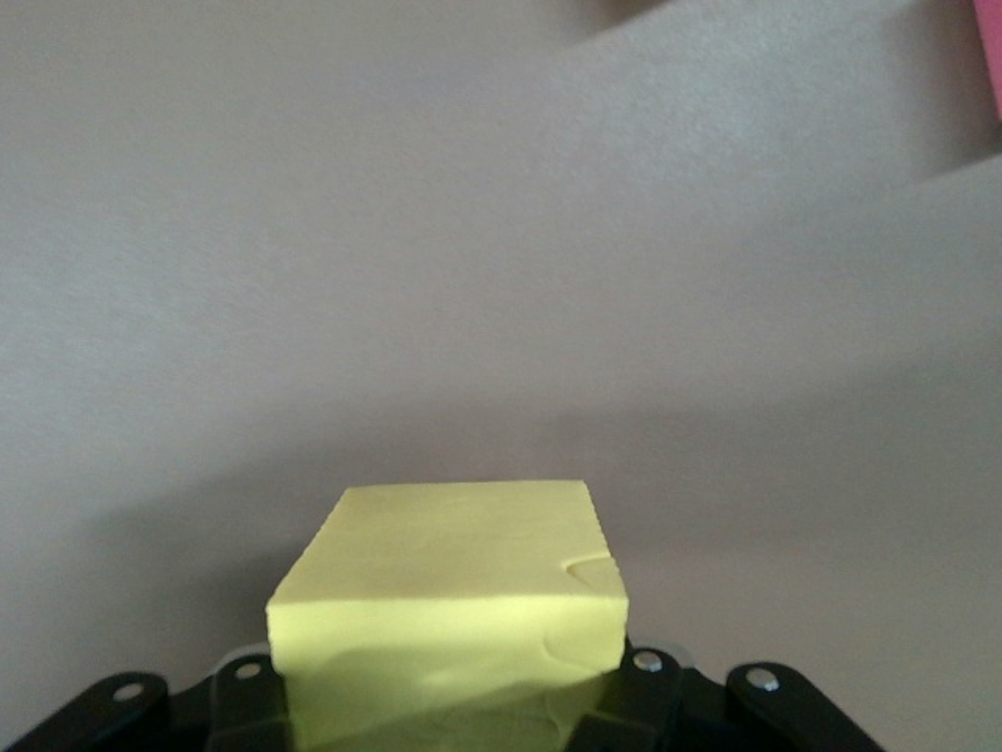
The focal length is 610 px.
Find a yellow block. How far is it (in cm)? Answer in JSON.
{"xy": [450, 614], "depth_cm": 10.6}
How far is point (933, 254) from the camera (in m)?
0.23
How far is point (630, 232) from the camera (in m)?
0.23
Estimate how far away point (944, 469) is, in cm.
24.9
